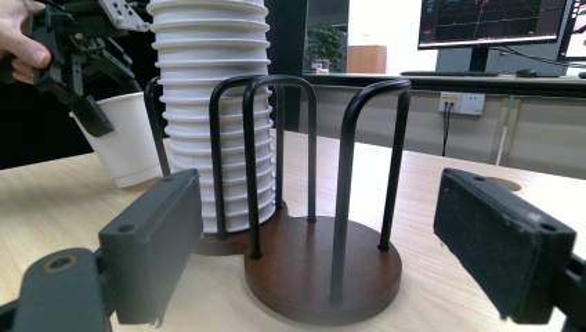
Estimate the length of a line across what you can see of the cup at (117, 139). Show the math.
Physical size ≈ 9.5 cm
Edges: (104, 99), (133, 184)
Apparent size = √((133 - 104)² + (184 - 99)²) = 90 px
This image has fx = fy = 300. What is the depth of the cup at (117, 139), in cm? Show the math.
Depth = focal length × physical size / apparent size = 300 × 9.5 / 90 = 31.7 cm
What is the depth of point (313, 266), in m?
0.197
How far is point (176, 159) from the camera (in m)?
0.225
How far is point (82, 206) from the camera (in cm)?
31.0
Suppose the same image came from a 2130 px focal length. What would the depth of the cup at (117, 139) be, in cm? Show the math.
Depth = focal length × physical size / apparent size = 2130 × 9.5 / 90 = 224.8 cm
